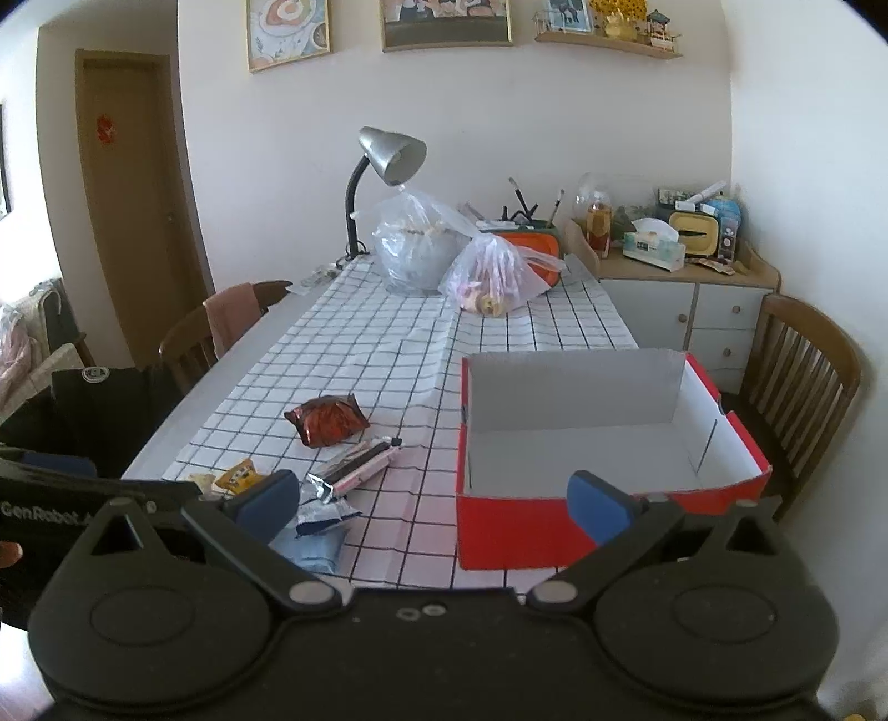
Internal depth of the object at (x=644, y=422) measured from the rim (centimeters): 10
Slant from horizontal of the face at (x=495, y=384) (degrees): 86
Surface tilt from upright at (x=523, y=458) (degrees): 89
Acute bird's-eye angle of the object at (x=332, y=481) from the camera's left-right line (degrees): 54
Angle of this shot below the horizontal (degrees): 30
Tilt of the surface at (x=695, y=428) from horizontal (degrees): 88
